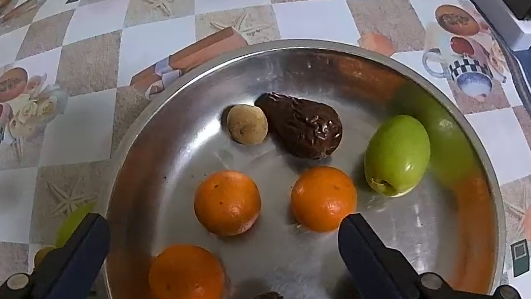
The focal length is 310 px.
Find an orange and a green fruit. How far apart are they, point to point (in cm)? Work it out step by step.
Orange: pixel (323, 194), depth: about 14.5 cm
Green fruit: pixel (396, 160), depth: about 14.4 cm
Gap in the image plane: about 4.4 cm
Depth gap = 14.5 - 14.4 = 0.1 cm
Distance = sqrt(gap in the image plane^2 + depth gap^2) = sqrt(4.4^2 + 0.1^2) = 4.4 cm
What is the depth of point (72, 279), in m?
0.077
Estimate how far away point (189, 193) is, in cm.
18.4
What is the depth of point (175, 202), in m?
0.181
